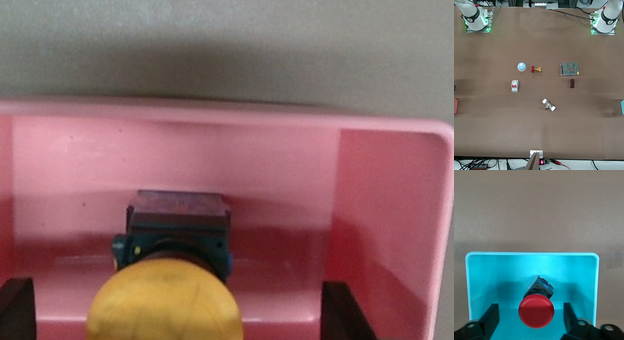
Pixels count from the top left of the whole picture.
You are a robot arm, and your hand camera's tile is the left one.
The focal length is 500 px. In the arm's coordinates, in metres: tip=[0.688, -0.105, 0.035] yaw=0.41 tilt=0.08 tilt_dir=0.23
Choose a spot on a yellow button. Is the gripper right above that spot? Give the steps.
Yellow button: pixel (165, 339)
Spot straight below the gripper: (183, 294)
Gap right in the image: about -0.005 m
Gap up in the image: about 0.014 m (as if seen from straight overhead; perspective puts the point's pixel below the landing spot)
Image right, in the arm's axes = (cos(yaw), sin(yaw)) = (cos(0.41), sin(0.41)) = (0.917, 0.399)
Image up, in the arm's axes = (-sin(yaw), cos(yaw)) = (-0.399, 0.917)
Move = gap right * image right + gap up * image up = -0.005 * (0.917, 0.399) + 0.014 * (-0.399, 0.917) = (-0.010, 0.011) m
Goal = tip + move = (0.688, -0.105) + (-0.010, 0.011) = (0.678, -0.094) m
Distance to move = sqrt((-0.010)^2 + 0.011^2) = 0.015 m
Lined up (within 0.02 m)? 0.015 < 0.02, so yes
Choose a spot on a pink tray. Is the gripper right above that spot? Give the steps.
Pink tray: pixel (174, 132)
Spot straight below the gripper: (183, 294)
Gap right in the image: about -0.001 m
Gap up in the image: about 0.050 m
Image right, in the arm's axes = (cos(yaw), sin(yaw)) = (cos(0.41), sin(0.41)) = (0.917, 0.399)
Image up, in the arm's axes = (-sin(yaw), cos(yaw)) = (-0.399, 0.917)
Move = gap right * image right + gap up * image up = -0.001 * (0.917, 0.399) + 0.050 * (-0.399, 0.917) = (-0.021, 0.045) m
Goal = tip + move = (0.688, -0.105) + (-0.021, 0.045) = (0.667, -0.060) m
Distance to move = sqrt((-0.021)^2 + 0.045^2) = 0.050 m
Lined up (within 0.02 m)? 0.050 >= 0.02, so no
